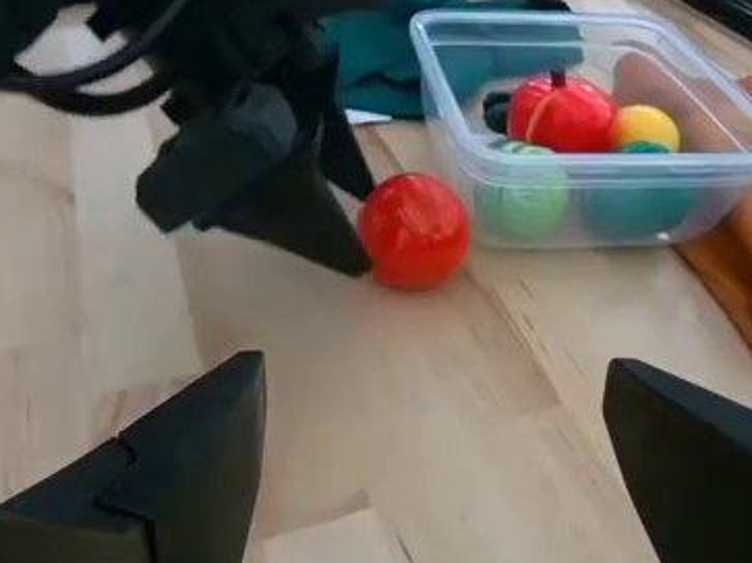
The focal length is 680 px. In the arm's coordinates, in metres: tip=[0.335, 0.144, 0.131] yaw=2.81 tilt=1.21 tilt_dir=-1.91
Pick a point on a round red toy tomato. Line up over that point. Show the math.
Round red toy tomato: pixel (411, 222)
Spot straight below the gripper: below the image
Error right in the image ~ 0.010 m
Error up in the image ~ 0.182 m
Image right, in the arm's axes = (cos(yaw), sin(yaw)) = (cos(2.81), sin(2.81)) = (-0.946, 0.326)
Image up, in the arm's axes = (-sin(yaw), cos(yaw)) = (-0.326, -0.946)
Move = error right * image right + error up * image up = 0.010 * (-0.946, 0.326) + 0.182 * (-0.326, -0.946) = (-0.069, -0.169) m
Goal = tip + move = (0.335, 0.144) + (-0.069, -0.169) = (0.266, -0.025) m
Distance to move = sqrt((-0.069)**2 + (-0.169)**2) = 0.183 m
Lined up already (within 0.02 m)? 0.183 >= 0.02, so no
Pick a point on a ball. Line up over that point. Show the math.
Ball: pixel (518, 210)
Spot straight below the gripper: below the image
Error right in the image ~ 0.064 m
Error up in the image ~ 0.196 m
Image right, in the arm's axes = (cos(yaw), sin(yaw)) = (cos(2.81), sin(2.81)) = (-0.946, 0.326)
Image up, in the arm's axes = (-sin(yaw), cos(yaw)) = (-0.326, -0.946)
Move = error right * image right + error up * image up = 0.064 * (-0.946, 0.326) + 0.196 * (-0.326, -0.946) = (-0.124, -0.165) m
Goal = tip + move = (0.335, 0.144) + (-0.124, -0.165) = (0.211, -0.021) m
Distance to move = sqrt((-0.124)**2 + (-0.165)**2) = 0.206 m
Lined up already (within 0.02 m)? 0.206 >= 0.02, so no
